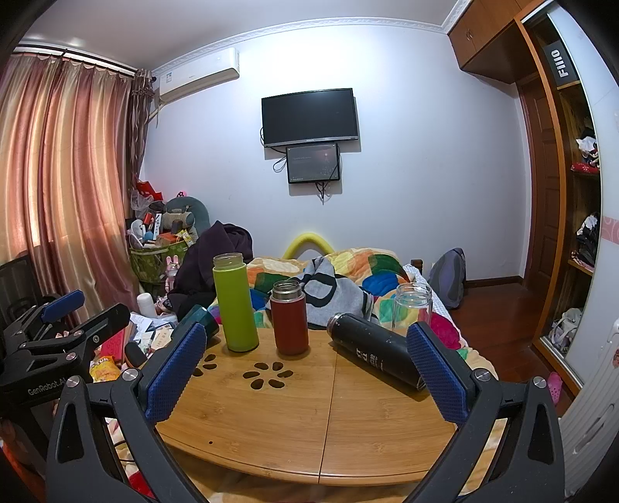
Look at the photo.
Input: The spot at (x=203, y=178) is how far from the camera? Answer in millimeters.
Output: About 1954 mm.
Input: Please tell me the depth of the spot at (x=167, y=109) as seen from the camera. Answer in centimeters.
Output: Close to 181.8 cm.
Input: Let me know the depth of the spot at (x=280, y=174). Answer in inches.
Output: Approximately 73.3 in.
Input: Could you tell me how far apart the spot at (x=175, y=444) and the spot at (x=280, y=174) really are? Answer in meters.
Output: Roughly 1.896 m.
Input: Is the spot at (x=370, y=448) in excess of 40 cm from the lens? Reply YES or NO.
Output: NO.
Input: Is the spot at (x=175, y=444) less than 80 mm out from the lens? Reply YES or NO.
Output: NO.
